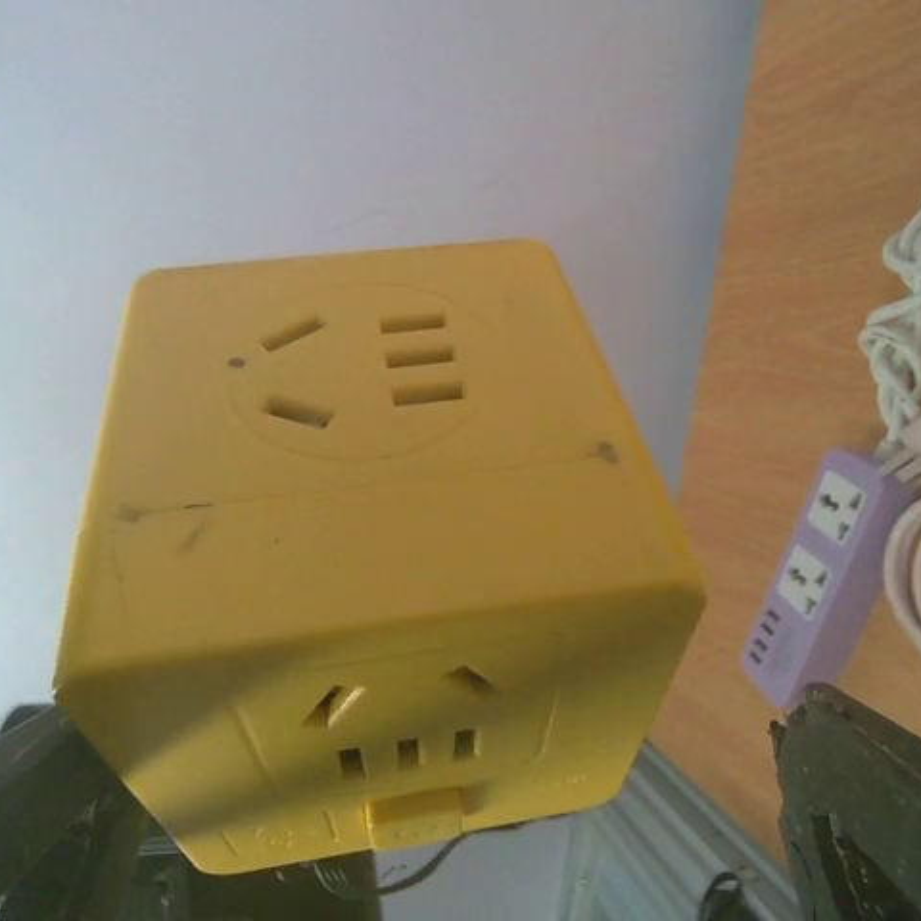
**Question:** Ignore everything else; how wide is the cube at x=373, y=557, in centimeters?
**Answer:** 6

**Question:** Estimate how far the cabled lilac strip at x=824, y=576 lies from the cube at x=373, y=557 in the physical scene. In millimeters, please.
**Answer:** 425

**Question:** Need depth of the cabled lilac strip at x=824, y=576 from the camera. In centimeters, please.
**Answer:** 43

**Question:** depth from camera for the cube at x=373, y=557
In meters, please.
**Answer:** 0.07

